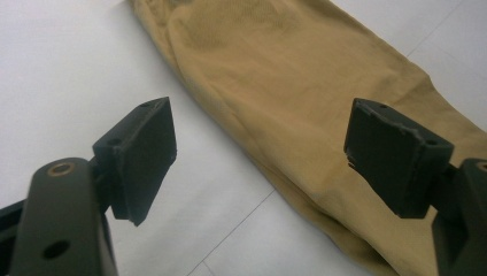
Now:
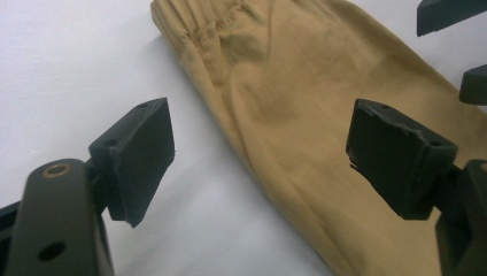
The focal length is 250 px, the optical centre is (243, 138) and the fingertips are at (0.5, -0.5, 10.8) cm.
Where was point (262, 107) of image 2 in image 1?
[192, 34]
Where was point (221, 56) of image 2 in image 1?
[163, 3]
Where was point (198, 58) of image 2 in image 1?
[144, 3]
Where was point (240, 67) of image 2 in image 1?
[177, 9]
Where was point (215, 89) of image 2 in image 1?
[158, 27]
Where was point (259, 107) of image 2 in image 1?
[189, 34]
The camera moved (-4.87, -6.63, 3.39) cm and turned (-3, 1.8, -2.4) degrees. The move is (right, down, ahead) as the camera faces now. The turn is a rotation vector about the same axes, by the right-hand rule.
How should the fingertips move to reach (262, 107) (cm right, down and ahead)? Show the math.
Same point in image 1: (192, 34)
Lens distortion: small
Corrected for the turn = (192, 34) rotated by (3, -1.8, 2.4) degrees = (187, 15)
Parallax in y = 15 - 107 = -92 px
Pixels from centre = 15 - 138 = -123 px
Depth = (focal length * move down - pixels from centre * move ahead) / parallax = (250 * (-6.63) - (-123) * 3.39) / (-92) = (-1657.5 - (-416.97)) / (-92) = -1240.53 / (-92) = 13.5 cm
Right of the camera = (x - centre x) * depth / focal length = (262 - 243) * 13.5 / 250 = 1.0 cm
Down from the camera = (y - centre y) * depth / focal length = (107 - 138) * 13.5 / 250 = -1.7 cm
From the fingertips = (right, down, depth) - fingertips = (1.0, -1.7, 13.5) - (0.5, -0.5, 10.8) = (0.5, -1.2, 2.7) cm
Between the fingers? no
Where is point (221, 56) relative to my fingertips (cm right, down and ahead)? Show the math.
Same point in image 1: (163, 3)
Lens distortion: small
Corrected for the turn = (163, 3) rotated by (3, -1.8, 2.4) degrees = (158, -20)
Parallax in y = -20 - 56 = -76 px
Pixels from centre = -20 - 138 = -158 px
Depth = (focal length * move down - pixels from centre * move ahead) / parallax = (250 * (-6.63) - (-158) * 3.39) / (-76) = (-1657.5 - (-535.62)) / (-76) = -1121.88 / (-76) = 14.8 cm
Right of the camera = (x - centre x) * depth / focal length = (221 - 243) * 14.8 / 250 = -1.3 cm
Down from the camera = (y - centre y) * depth / focal length = (56 - 138) * 14.8 / 250 = -4.9 cm
From the fingertips = (right, down, depth) - fingertips = (-1.3, -4.9, 14.8) - (0.5, -0.5, 10.8) = (-1.8, -4.4, 4.0) cm
Between the fingers? no
